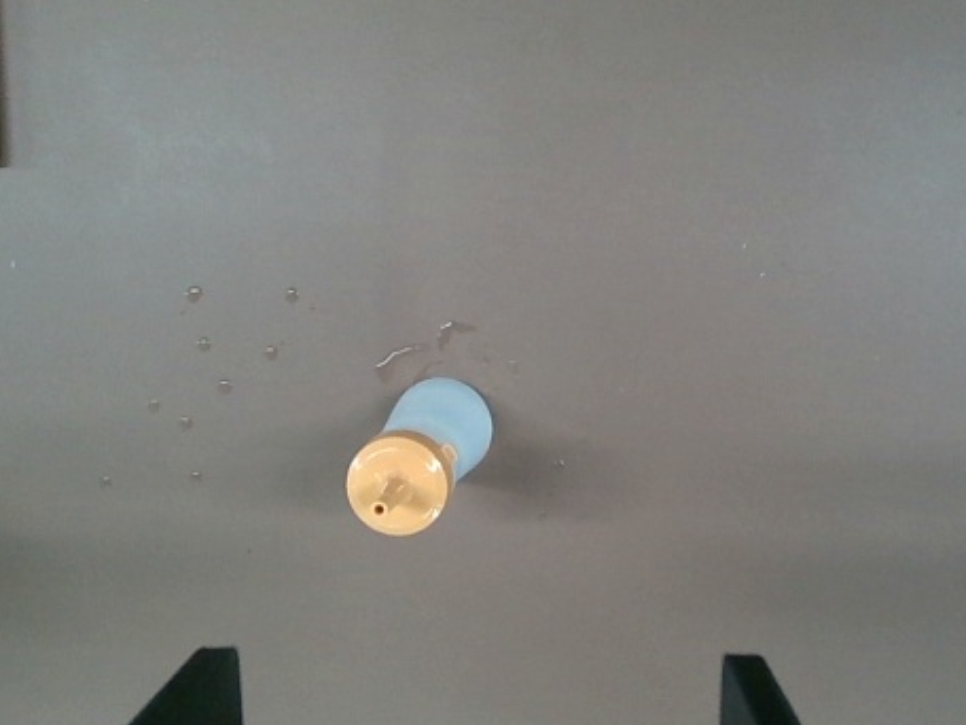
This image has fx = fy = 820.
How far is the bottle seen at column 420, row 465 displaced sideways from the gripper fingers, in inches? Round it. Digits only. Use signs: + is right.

-2

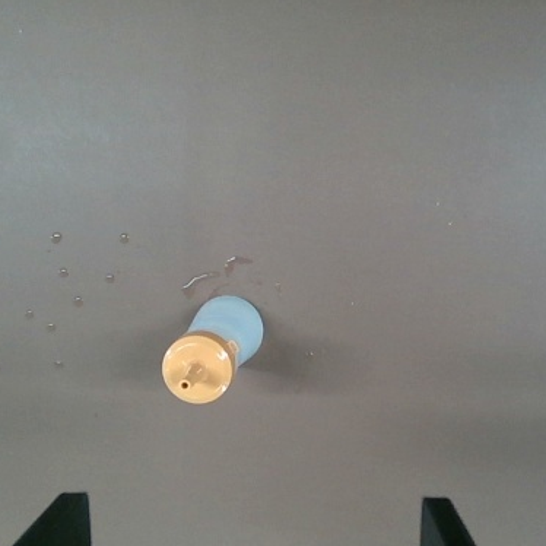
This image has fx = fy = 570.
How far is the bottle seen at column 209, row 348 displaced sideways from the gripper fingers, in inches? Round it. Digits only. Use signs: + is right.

-2

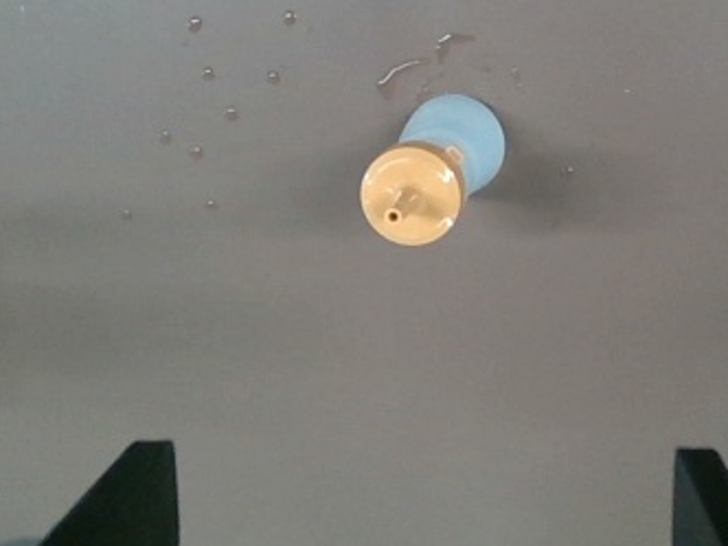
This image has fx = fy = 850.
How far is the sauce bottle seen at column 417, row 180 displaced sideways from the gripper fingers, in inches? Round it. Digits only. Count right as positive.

-1

